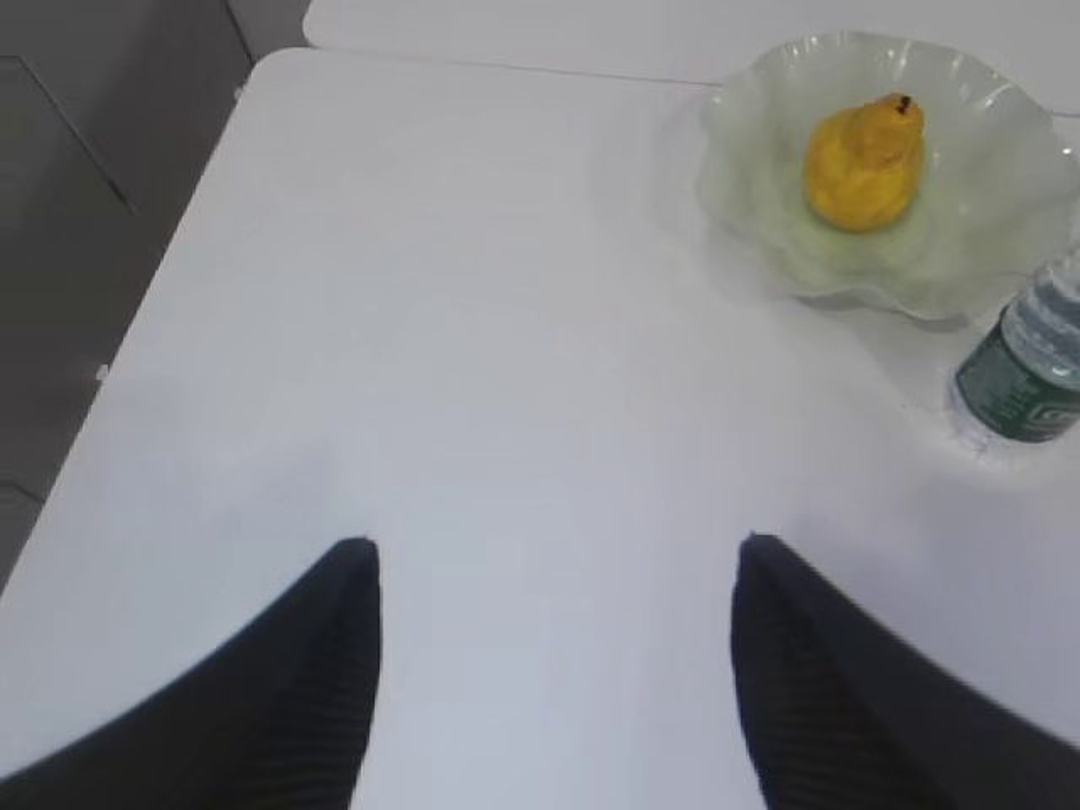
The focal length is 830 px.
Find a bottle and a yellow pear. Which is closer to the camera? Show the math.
Bottle: at (1018, 383), depth ≈ 38.8 cm
Yellow pear: at (864, 152), depth ≈ 46.9 cm
Depths: 38.8 < 46.9
Answer: bottle
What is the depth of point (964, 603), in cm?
40.6
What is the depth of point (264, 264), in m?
0.523
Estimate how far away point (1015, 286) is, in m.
0.449
